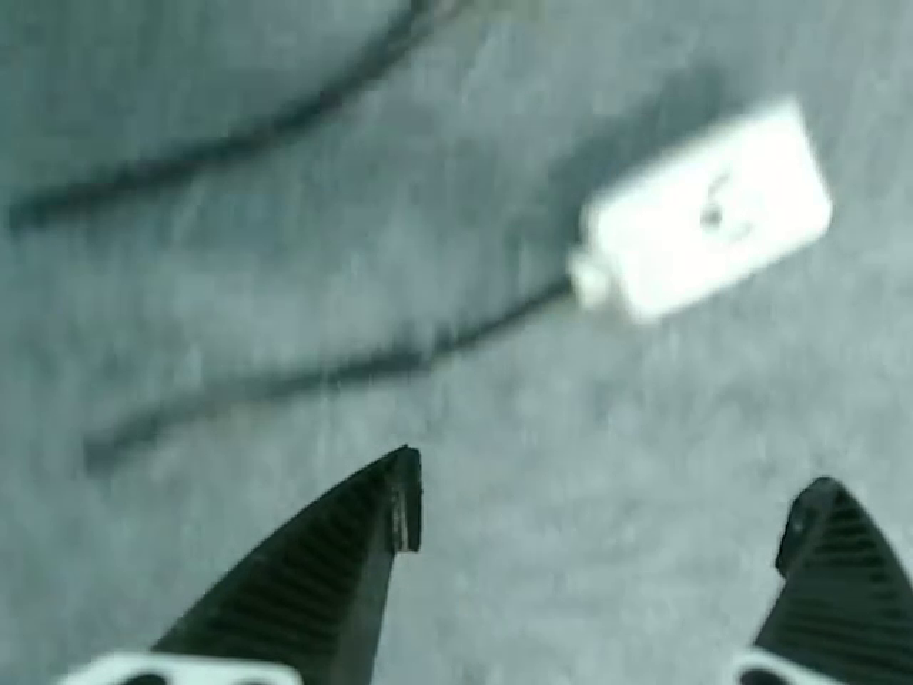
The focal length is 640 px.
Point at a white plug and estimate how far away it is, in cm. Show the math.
Position in the image: (733, 200)
Endpoints: (663, 155), (731, 284)
Size in pixels = sqrt((731 - 663)^2 + (284 - 155)^2) = 146 px
Physical size ≈ 3.3 cm
Depth = focal length * physical size / size in pixels = 640 * 3.3 / 146 = 14.5 cm
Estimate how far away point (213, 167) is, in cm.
15.8
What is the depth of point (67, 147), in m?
0.157
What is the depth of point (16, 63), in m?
0.152
